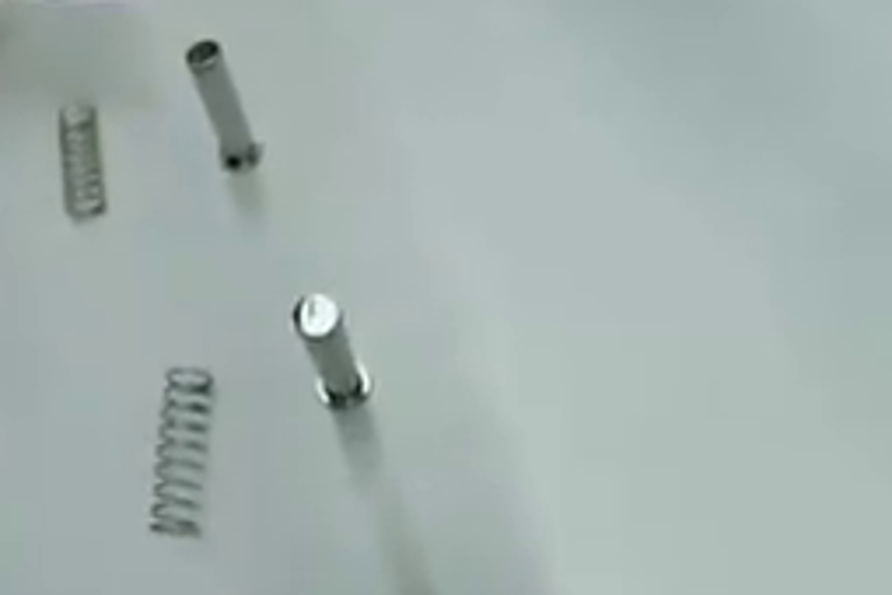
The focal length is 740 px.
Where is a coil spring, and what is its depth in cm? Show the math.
Position in the image: (187, 393)
Edges: (173, 533), (190, 369)
Size in the image = √((190 − 173)² + (533 − 369)²) = 165 px
Real size ≈ 5.4 cm
Distance from the camera = focal length × real size / size in the image = 740 × 5.4 / 165 = 24.2 cm
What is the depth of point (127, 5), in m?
0.29
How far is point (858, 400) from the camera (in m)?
0.23
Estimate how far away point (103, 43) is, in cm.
28.6
